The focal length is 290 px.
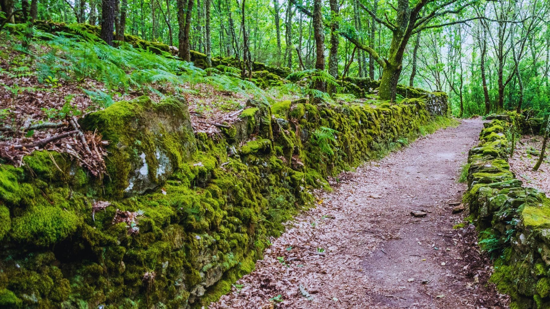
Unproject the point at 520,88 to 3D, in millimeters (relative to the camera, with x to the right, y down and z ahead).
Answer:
(15016, -4079, 17938)

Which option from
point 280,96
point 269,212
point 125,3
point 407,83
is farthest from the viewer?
point 407,83

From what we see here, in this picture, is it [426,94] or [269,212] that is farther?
[426,94]

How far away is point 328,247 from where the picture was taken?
4.74m

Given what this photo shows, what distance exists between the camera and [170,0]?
18.6 metres

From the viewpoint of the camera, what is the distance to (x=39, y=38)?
685cm

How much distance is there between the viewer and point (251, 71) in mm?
10508

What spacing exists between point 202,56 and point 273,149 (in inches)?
431

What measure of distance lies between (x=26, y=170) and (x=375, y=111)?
1057 centimetres

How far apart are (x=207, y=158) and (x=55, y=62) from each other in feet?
12.3

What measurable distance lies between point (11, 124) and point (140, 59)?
4189 millimetres

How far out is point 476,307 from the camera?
10.2 ft

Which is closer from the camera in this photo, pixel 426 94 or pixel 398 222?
pixel 398 222

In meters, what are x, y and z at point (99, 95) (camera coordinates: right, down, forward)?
(-2.60, -0.87, 4.35)

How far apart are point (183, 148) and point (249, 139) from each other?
1722 millimetres

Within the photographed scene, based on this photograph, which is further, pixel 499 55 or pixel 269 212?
pixel 499 55

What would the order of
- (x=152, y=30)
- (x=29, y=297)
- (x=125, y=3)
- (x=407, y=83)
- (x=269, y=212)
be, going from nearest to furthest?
1. (x=29, y=297)
2. (x=269, y=212)
3. (x=125, y=3)
4. (x=152, y=30)
5. (x=407, y=83)

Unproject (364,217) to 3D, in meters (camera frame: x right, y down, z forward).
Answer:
(1.75, 1.23, 5.74)

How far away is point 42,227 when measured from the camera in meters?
2.15

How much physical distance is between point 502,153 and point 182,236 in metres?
9.06

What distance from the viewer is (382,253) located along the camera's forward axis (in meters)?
4.44

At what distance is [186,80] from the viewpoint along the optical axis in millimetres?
7574

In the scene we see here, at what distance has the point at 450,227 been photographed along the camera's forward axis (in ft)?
16.1
